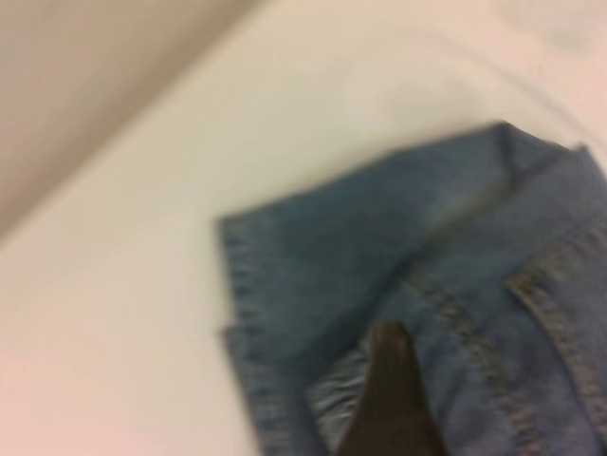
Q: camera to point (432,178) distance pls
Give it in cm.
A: 38 centimeters
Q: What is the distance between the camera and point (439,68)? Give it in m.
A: 0.39 meters
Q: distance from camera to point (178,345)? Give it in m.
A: 0.37 meters
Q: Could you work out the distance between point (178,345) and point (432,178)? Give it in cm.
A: 20 centimeters
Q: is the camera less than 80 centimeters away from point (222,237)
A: yes
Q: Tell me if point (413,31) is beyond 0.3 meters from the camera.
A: yes
